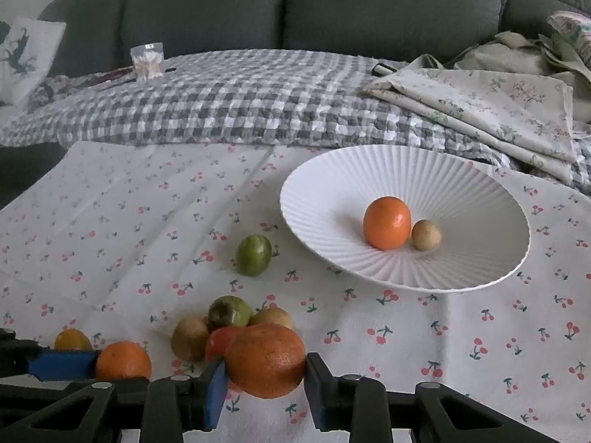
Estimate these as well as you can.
If this image were rotated 180 degrees, on which side of the larger orange at 388,218 would the lime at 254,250 be, right or left? -> Right.
If a vertical crop line were drawn between the lime and the larger orange at 388,218, which side, left or right, should you keep to retain the lime? -> Left.
If the picture were flipped upside down, would the lime be above the red tomato at 214,343? -> No.
Which of the larger orange at 388,218 or the red tomato at 214,343 has the larger y coordinate if y increases upward in the image? -> The larger orange.
